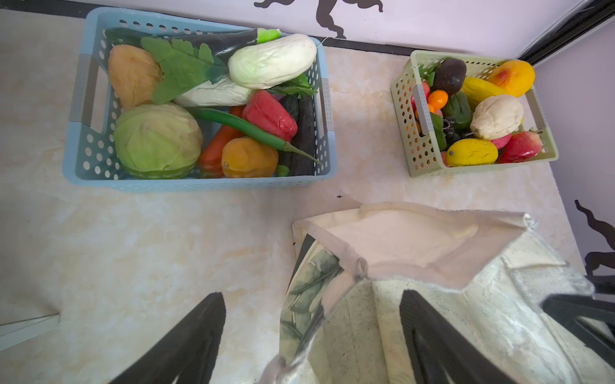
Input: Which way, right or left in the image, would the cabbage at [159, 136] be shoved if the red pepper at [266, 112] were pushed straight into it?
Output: left
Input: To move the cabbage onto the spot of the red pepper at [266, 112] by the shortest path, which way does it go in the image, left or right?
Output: right
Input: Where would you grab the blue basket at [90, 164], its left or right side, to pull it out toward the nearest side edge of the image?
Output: left
